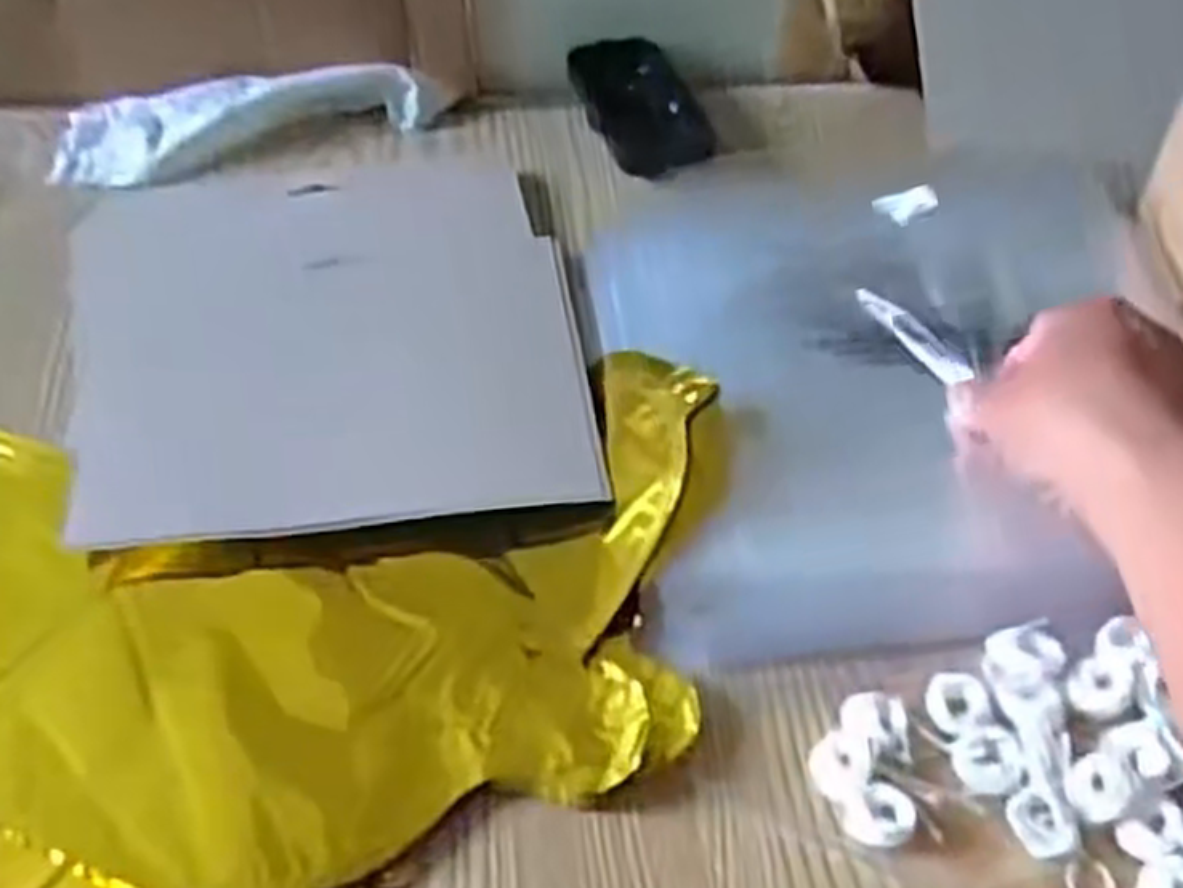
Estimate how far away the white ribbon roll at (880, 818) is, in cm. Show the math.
Edges: (833, 810), (917, 810)
True span ≈ 2.5 cm
Apparent span = 917 − 833 = 84 px
Focal length ≈ 1230 px
Distance = focal length × true span / apparent span = 1230 × 2.5 / 84 = 36.6 cm
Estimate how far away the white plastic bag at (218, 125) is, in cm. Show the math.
Edges: (53, 155), (422, 85)
True span ≈ 19.3 cm
Apparent span = √((422 − 53)² + (155 − 85)²) = 376 px
Distance = focal length × true span / apparent span = 1230 × 19.3 / 376 = 63.1 cm
